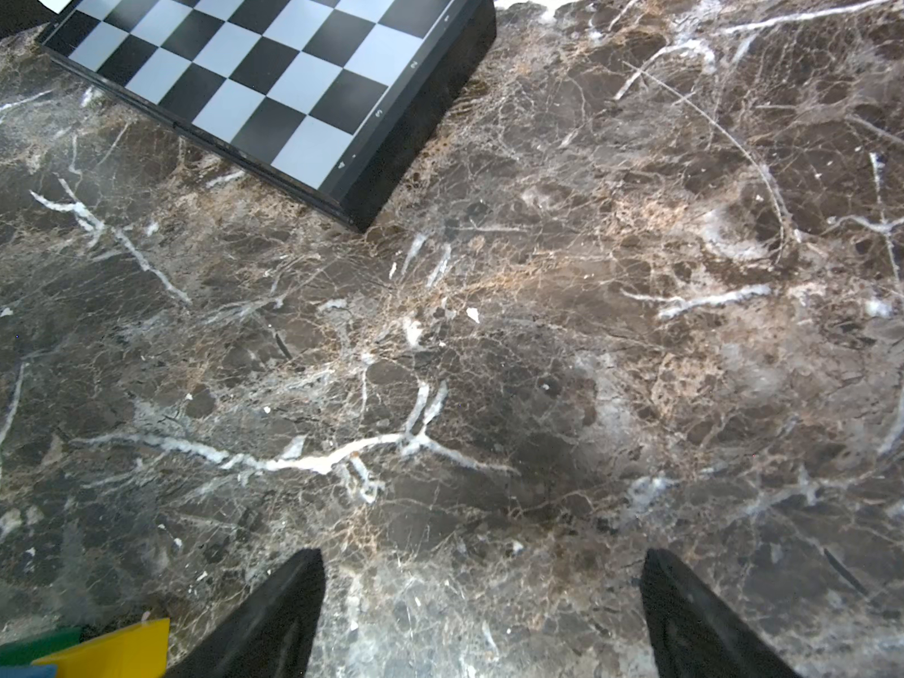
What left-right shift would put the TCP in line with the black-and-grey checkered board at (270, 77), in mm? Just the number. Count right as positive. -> -117
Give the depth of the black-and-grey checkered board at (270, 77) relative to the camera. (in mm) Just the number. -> 211
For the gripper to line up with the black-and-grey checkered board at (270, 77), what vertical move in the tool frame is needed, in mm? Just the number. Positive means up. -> +119
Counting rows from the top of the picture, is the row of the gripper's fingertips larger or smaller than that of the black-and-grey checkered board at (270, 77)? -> larger
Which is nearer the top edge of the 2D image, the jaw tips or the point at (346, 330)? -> the point at (346, 330)
